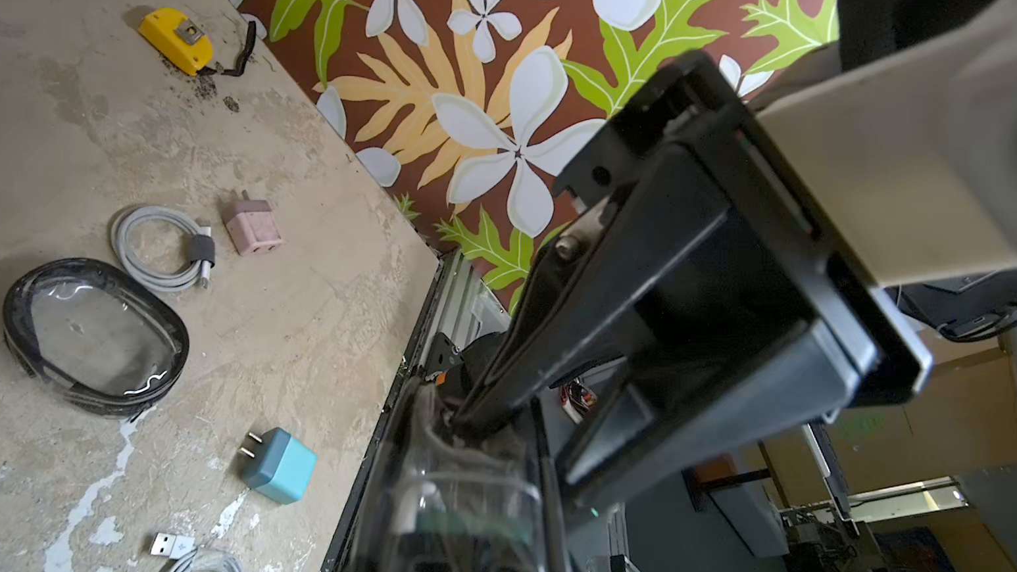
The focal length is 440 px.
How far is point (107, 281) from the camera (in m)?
0.310
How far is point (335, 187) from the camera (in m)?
0.592
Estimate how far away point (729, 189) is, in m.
0.105
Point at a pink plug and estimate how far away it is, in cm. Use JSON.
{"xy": [247, 215], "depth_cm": 42.5}
